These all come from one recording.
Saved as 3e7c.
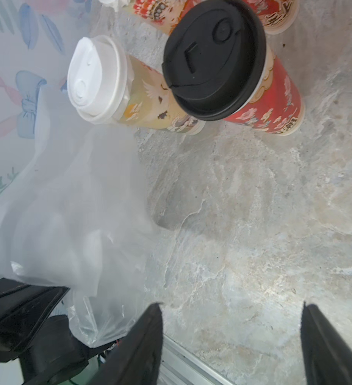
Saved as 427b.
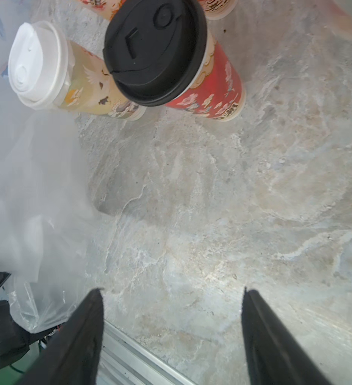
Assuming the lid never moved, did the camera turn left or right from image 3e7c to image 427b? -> right
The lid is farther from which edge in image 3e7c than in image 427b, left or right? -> left
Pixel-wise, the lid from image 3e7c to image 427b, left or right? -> left
